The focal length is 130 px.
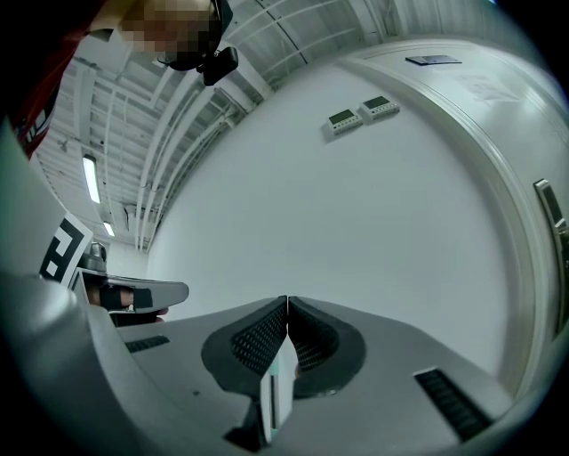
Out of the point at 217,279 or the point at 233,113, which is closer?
the point at 217,279

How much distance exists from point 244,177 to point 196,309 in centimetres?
60.5

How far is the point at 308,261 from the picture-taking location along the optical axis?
25.6cm

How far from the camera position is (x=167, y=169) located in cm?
134.3

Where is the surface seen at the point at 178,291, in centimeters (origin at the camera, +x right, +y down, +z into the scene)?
(-14.5, 8.3, 14.1)

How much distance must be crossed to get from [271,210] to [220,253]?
0.259 metres

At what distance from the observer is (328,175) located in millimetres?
288

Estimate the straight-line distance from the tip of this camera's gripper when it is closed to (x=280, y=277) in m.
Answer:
0.182

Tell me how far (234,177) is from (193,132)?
1290 millimetres

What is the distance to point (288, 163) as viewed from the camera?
0.377m

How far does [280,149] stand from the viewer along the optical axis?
42.4 centimetres

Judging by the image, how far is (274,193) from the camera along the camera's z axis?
37.1 centimetres

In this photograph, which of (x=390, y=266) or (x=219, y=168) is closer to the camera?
(x=390, y=266)

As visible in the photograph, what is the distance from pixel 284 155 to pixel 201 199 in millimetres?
654

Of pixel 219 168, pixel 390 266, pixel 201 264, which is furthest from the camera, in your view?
pixel 219 168

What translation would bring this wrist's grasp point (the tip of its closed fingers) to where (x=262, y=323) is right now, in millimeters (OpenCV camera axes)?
(-7, 2, -38)

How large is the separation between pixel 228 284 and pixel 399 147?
56.6 centimetres

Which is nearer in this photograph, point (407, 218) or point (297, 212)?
point (407, 218)

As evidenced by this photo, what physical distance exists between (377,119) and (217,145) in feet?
4.009

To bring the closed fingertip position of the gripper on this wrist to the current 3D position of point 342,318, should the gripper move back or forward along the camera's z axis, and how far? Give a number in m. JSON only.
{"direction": "back", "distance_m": 0.041}

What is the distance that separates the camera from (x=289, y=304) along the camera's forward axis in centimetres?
9.5

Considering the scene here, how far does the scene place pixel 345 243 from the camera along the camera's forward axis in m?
0.227

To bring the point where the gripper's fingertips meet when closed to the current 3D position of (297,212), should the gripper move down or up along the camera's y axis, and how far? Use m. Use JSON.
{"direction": "up", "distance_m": 0.092}

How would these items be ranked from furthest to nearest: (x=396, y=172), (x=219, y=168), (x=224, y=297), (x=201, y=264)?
(x=219, y=168), (x=201, y=264), (x=224, y=297), (x=396, y=172)

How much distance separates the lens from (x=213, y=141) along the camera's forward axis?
1.104 m

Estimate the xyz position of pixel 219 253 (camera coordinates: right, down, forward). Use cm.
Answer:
(-24.6, 8.7, 45.4)

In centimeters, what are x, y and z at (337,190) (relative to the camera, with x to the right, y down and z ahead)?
(10.5, -8.2, 26.5)
